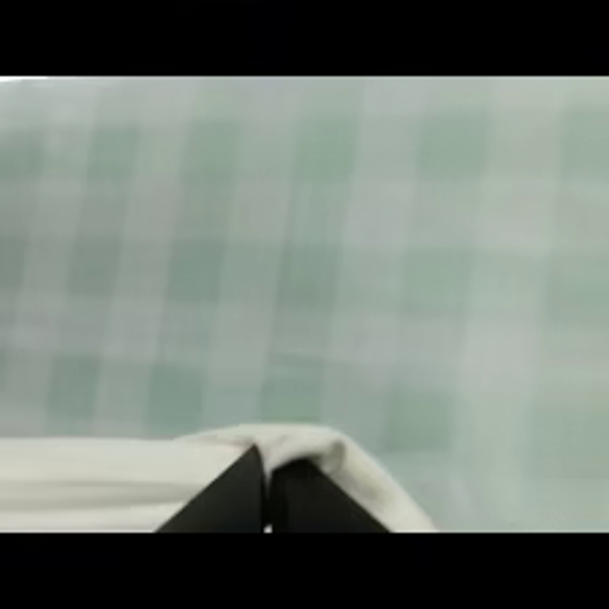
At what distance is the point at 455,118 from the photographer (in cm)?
37.8

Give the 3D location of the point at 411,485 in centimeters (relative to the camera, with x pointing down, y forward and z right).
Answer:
(8.3, 35.3, 8.4)

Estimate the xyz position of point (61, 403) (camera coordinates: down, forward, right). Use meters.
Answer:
(0.045, 0.425, -0.139)

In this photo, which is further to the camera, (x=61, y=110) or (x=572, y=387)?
(x=61, y=110)

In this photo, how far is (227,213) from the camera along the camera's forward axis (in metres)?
0.411

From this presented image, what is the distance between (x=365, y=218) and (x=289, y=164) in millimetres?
64

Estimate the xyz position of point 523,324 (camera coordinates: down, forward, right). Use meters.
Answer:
(-0.008, 0.349, 0.145)

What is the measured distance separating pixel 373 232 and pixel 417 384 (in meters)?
0.096

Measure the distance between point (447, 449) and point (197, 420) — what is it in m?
0.153

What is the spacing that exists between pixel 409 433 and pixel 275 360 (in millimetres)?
91

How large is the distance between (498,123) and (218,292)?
0.198 metres

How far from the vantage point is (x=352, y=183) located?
0.390 metres

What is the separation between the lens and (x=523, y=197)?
1.179 ft

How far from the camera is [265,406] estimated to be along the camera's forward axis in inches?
15.16

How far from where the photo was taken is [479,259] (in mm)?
361

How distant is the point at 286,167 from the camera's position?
1.326 feet

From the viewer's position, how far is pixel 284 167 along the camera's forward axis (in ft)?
1.328

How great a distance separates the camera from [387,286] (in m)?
0.374

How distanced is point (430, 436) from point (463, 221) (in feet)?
0.417
